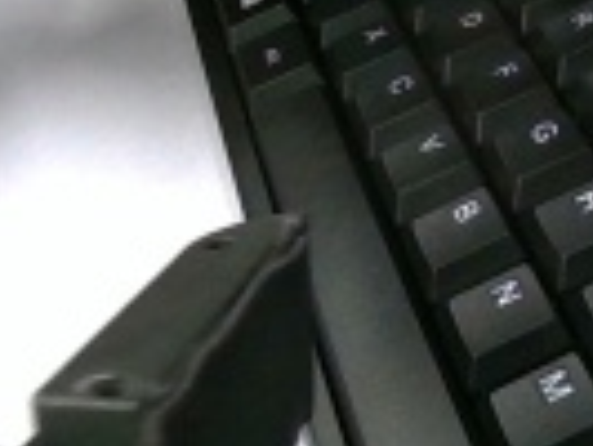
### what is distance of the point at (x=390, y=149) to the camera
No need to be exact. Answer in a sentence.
In camera coordinates, the point at (x=390, y=149) has a depth of 7 in.

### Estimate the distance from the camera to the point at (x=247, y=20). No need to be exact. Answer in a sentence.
Seen from the camera, the point at (x=247, y=20) lies at a depth of 9 in.

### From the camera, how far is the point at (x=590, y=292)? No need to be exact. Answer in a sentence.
The camera is separated from the point at (x=590, y=292) by 6 in.

